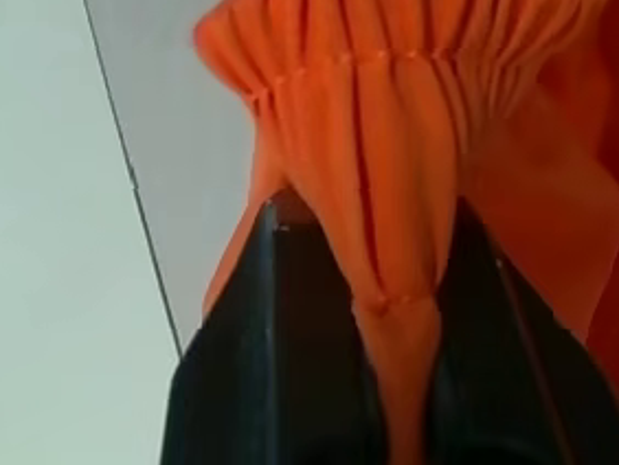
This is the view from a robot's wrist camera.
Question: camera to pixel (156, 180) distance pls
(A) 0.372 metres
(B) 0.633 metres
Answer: A

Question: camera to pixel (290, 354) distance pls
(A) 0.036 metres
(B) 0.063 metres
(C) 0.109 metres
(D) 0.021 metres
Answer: B

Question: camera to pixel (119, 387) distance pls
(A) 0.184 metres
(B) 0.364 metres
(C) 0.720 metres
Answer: B

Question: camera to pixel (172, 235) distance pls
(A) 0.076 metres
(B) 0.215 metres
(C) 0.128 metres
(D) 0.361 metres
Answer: D

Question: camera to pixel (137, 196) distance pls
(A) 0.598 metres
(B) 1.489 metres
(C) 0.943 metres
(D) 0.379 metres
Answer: D

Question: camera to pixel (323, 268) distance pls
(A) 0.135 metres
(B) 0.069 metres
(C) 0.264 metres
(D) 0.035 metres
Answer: B

